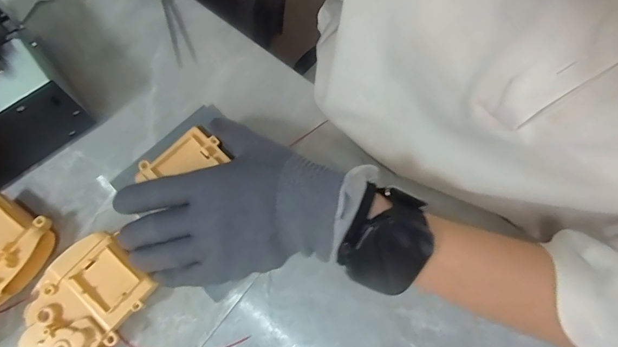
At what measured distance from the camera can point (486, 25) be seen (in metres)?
0.21

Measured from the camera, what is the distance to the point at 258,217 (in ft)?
0.76

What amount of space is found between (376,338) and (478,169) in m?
0.15

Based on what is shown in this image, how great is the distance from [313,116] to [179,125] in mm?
125

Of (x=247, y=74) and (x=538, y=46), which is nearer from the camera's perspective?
(x=538, y=46)

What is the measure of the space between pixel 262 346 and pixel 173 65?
10.55 inches

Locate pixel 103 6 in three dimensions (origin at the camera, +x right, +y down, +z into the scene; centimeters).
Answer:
(-21.3, -17.4, 36.5)

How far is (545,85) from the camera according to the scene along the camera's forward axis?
0.20m

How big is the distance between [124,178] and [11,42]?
13.2 cm

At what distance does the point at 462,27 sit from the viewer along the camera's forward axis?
21.7cm

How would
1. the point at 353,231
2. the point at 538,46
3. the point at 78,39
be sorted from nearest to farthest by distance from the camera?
the point at 538,46 → the point at 353,231 → the point at 78,39

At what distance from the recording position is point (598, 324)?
22.4cm

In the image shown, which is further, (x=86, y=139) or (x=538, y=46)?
(x=86, y=139)

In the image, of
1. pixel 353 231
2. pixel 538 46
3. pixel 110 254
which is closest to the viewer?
pixel 538 46

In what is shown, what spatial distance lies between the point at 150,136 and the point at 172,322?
162mm

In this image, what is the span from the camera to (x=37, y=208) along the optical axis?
11.92 inches

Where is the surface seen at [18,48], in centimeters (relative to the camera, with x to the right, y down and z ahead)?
(-21.6, -9.3, 25.5)

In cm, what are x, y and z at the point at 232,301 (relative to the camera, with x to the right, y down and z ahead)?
(-6.4, 10.5, 30.4)

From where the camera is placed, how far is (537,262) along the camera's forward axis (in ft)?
0.79

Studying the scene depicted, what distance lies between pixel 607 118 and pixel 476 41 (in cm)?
7.0

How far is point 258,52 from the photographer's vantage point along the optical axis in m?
0.37

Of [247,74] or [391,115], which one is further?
[247,74]

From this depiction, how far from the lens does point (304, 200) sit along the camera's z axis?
234mm
